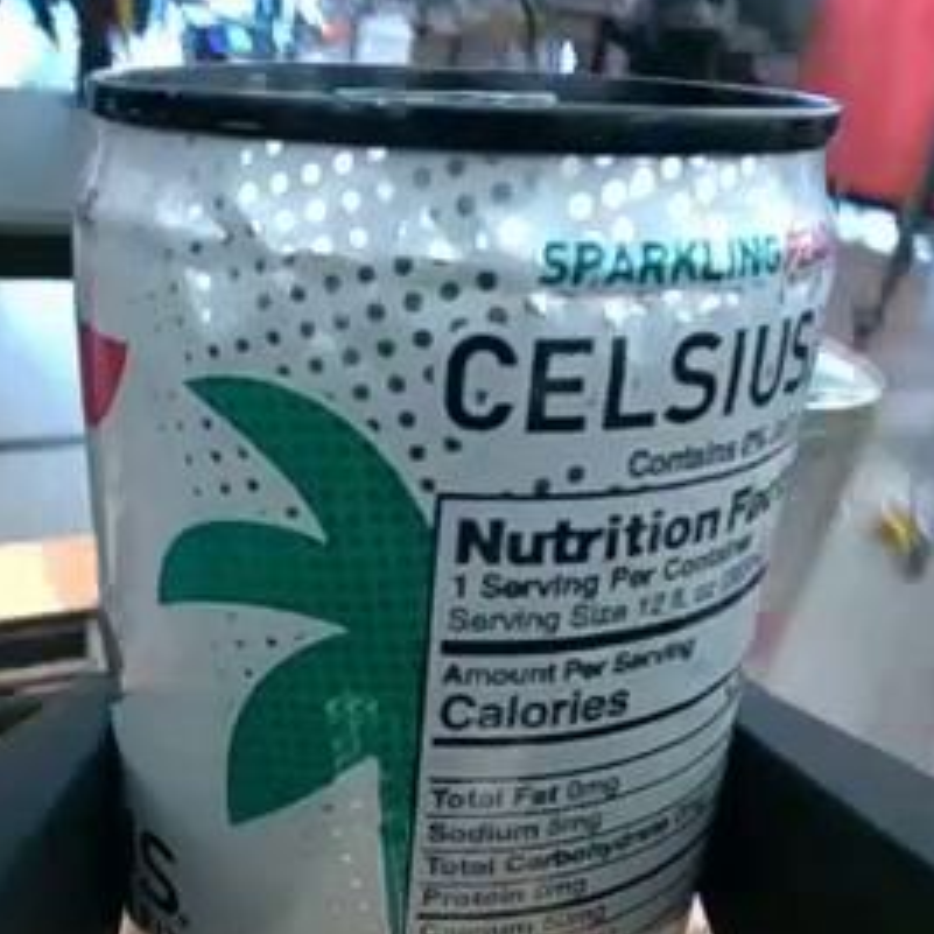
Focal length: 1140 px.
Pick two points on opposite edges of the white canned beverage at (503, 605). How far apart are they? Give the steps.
Real span ≈ 4.8 cm
Edges: (106, 605), (757, 605)
Apparent span = 757 - 106 = 651 px
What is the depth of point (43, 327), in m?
3.343
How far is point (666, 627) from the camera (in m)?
0.077
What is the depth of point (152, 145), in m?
0.070
